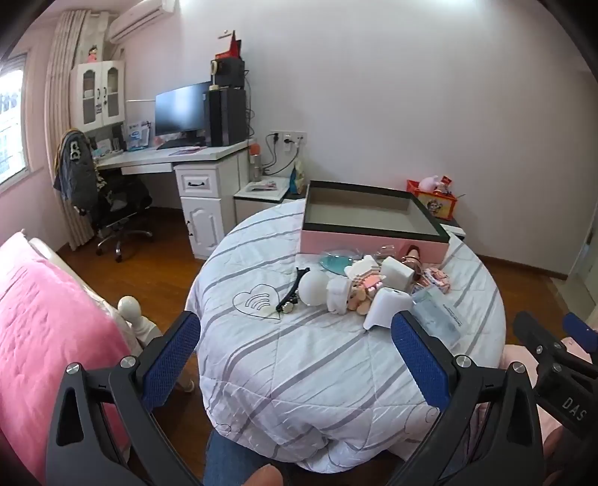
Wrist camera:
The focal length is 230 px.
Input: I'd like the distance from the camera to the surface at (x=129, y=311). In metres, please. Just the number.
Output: 0.46
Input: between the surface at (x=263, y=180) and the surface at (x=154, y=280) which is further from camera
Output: surface at (x=263, y=180)
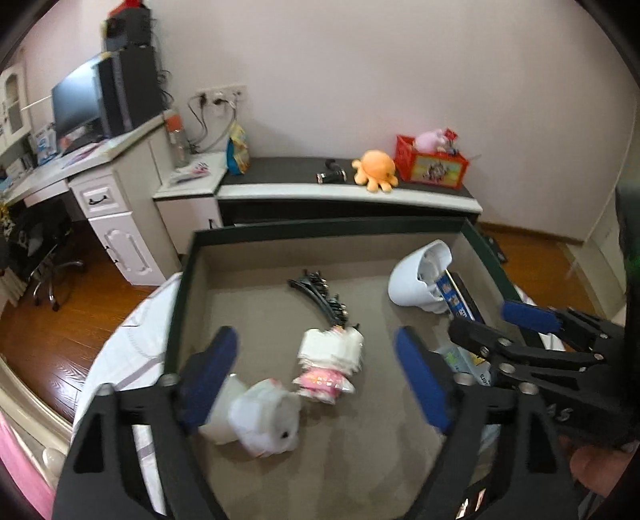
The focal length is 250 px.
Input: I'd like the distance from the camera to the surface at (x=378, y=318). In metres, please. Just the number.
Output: 0.21
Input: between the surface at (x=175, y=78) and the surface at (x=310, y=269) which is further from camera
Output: surface at (x=175, y=78)
